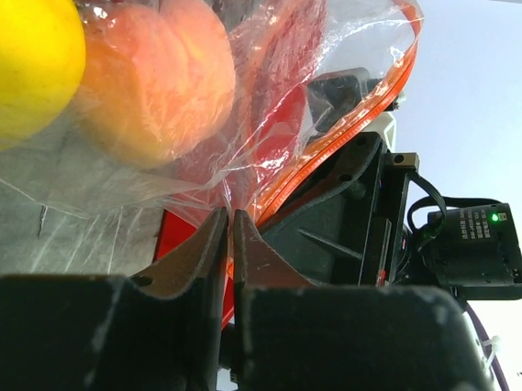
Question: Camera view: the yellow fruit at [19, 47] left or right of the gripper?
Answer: left

